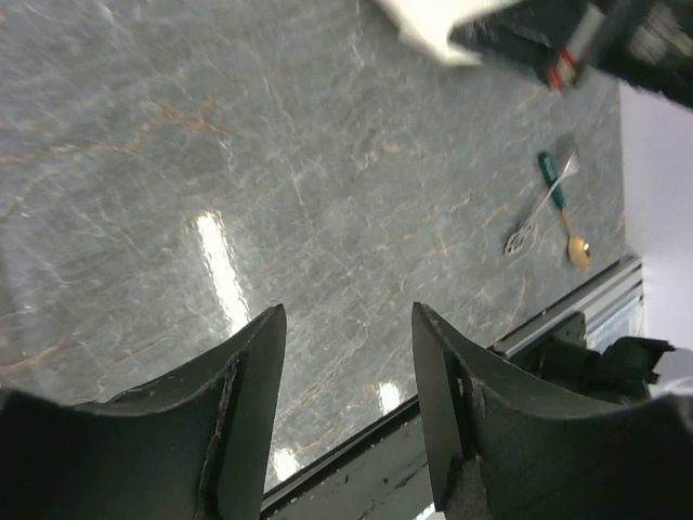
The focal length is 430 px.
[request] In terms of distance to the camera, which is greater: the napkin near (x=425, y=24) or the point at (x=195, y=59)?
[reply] The napkin near (x=425, y=24)
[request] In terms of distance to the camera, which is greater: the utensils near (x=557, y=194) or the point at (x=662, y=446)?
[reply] The utensils near (x=557, y=194)
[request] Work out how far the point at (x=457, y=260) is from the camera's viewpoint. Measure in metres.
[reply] ~0.460 metres
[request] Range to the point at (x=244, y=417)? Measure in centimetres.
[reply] ~9.4 centimetres
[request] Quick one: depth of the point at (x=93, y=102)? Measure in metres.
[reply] ~0.258 metres
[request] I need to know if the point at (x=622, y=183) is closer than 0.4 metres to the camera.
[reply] No
